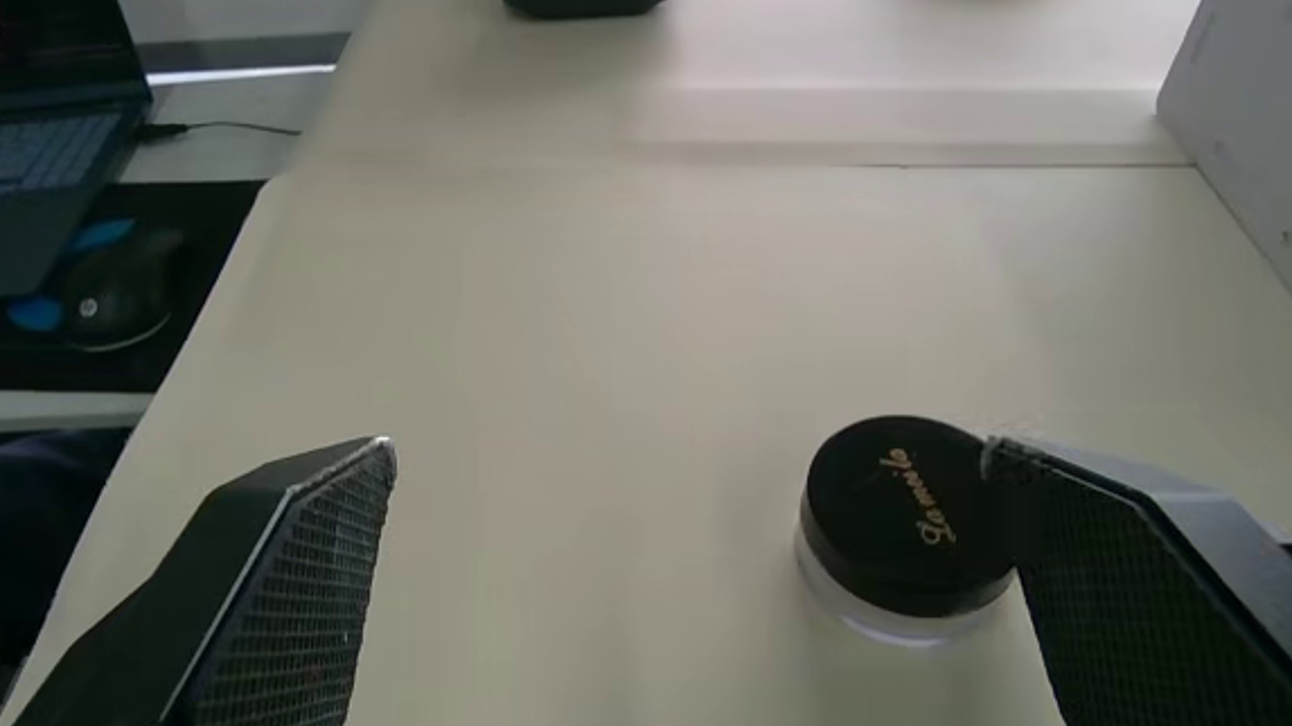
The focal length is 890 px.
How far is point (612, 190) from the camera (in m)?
0.349
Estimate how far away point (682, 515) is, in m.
0.234
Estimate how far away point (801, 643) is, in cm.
20.8
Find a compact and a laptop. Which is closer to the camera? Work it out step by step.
Compact: pixel (905, 524), depth ≈ 19.8 cm
Laptop: pixel (3, 152), depth ≈ 67.3 cm
Depths: 19.8 < 67.3
Closer: compact
